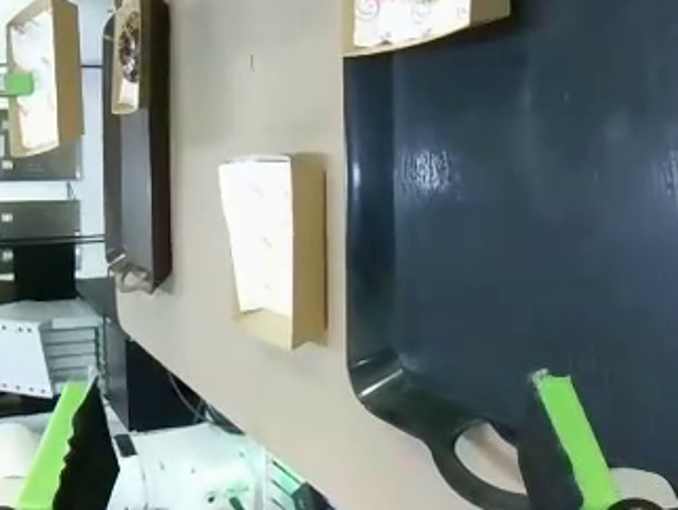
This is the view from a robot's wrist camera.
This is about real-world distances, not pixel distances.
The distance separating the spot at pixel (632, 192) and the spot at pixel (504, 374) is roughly 12.6 centimetres.
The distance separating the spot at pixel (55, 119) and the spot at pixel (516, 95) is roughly 44.4 centimetres.
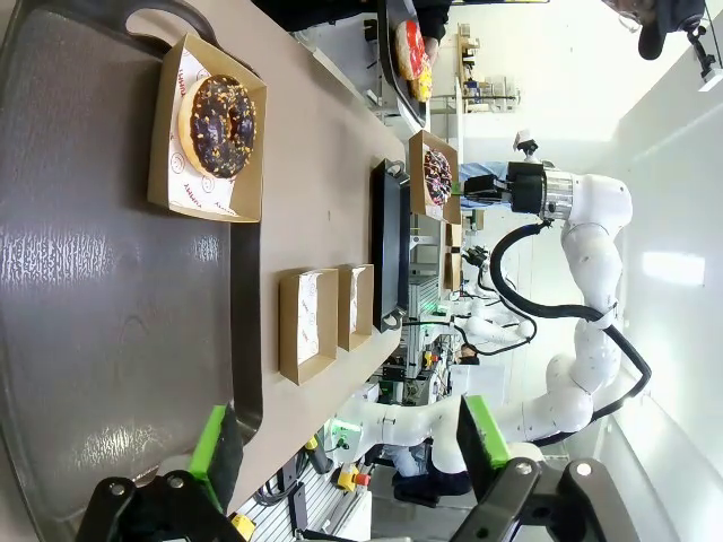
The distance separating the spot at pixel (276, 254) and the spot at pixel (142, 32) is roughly 30.4 centimetres.
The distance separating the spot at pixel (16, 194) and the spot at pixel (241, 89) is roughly 21.6 centimetres.
